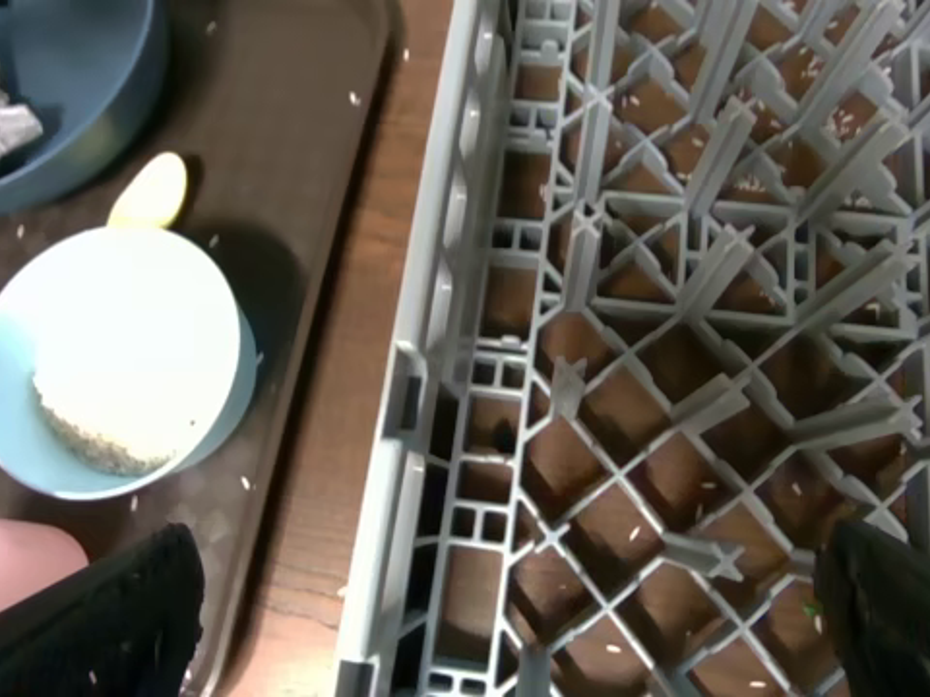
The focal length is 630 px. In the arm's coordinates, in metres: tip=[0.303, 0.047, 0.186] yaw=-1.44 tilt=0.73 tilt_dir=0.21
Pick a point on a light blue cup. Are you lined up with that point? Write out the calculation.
Light blue cup: at (126, 287)
Going straight down, the gripper lands at: (528, 551)
Error right in the image ~ -0.188 m
Error up in the image ~ 0.119 m
Image right, in the arm's axes = (cos(yaw), sin(yaw)) = (cos(-1.44), sin(-1.44)) = (0.130, -0.991)
Image up, in the arm's axes = (-sin(yaw), cos(yaw)) = (0.991, 0.130)
Move = error right * image right + error up * image up = -0.188 * (0.130, -0.991) + 0.119 * (0.991, 0.130) = (0.093, 0.202) m
Goal = tip + move = (0.303, 0.047) + (0.093, 0.202) = (0.396, 0.249) m
Length of the move = sqrt(0.093**2 + 0.202**2) = 0.222 m
Lined up (within 0.02 m)? 0.222 >= 0.02, so no
